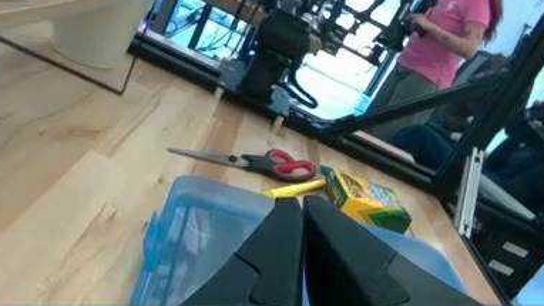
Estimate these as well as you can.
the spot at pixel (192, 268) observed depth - 363 millimeters.
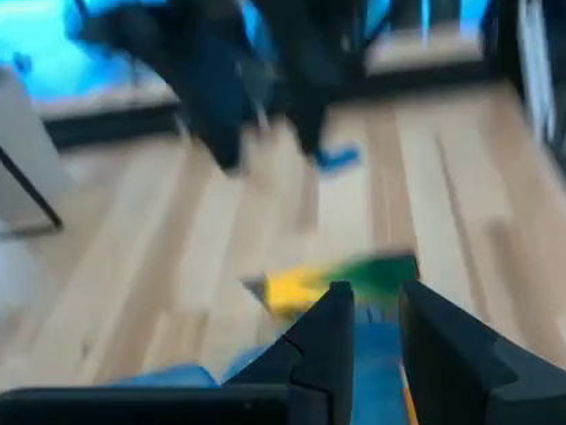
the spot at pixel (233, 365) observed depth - 292 millimeters.
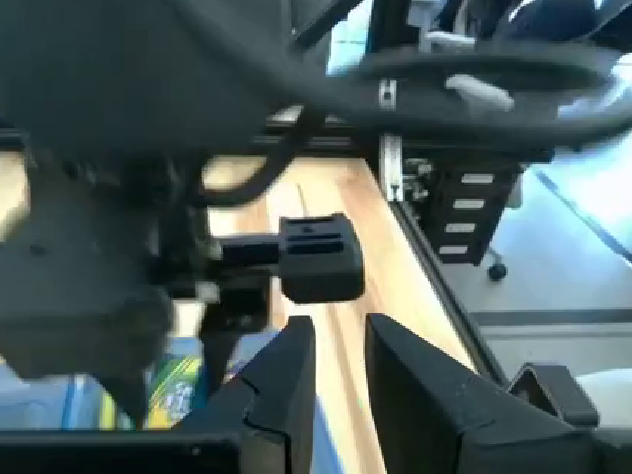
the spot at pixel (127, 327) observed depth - 129 millimeters.
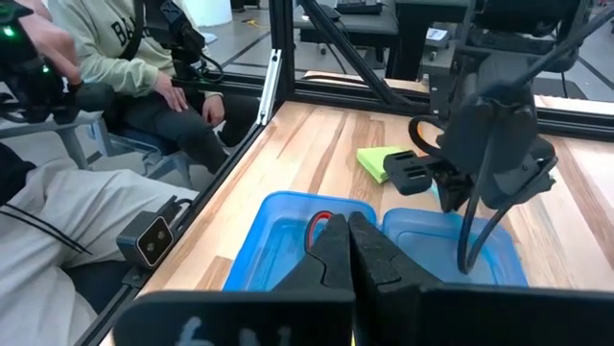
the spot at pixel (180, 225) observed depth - 396 millimeters.
